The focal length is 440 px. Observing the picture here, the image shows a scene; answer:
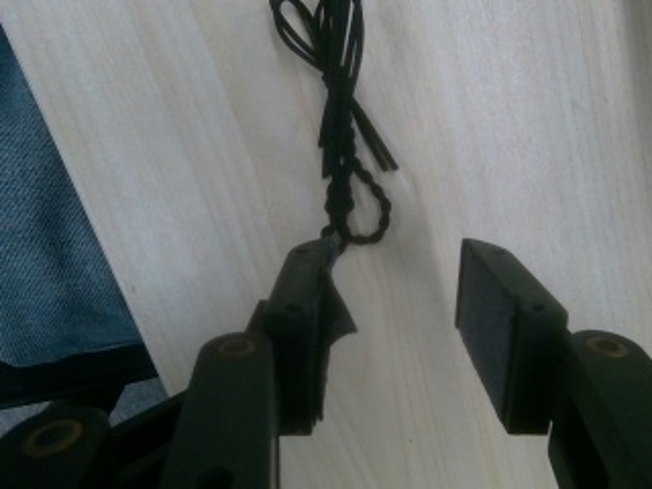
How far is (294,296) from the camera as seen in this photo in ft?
0.259

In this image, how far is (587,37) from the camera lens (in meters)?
0.111

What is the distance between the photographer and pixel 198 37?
11.8 centimetres

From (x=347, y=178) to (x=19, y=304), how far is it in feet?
0.452

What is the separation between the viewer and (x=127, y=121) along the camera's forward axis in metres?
0.125

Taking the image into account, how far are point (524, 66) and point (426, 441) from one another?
12.3 cm

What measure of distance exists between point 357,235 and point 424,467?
3.52 inches

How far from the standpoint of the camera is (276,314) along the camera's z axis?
0.244 feet

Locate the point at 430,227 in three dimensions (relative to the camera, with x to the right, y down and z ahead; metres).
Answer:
(0.031, -0.005, 0.127)

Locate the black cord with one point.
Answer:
(343, 123)

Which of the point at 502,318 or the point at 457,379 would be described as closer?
the point at 502,318

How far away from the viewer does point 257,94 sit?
0.396 ft

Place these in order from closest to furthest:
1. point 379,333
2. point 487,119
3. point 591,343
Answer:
1. point 591,343
2. point 487,119
3. point 379,333

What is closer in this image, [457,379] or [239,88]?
[239,88]

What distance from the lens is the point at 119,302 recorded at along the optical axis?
0.182 metres

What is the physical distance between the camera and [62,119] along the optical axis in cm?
12.6

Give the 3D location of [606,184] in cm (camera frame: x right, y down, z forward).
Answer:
(8.0, -1.7, 12.1)

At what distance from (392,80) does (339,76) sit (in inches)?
0.56
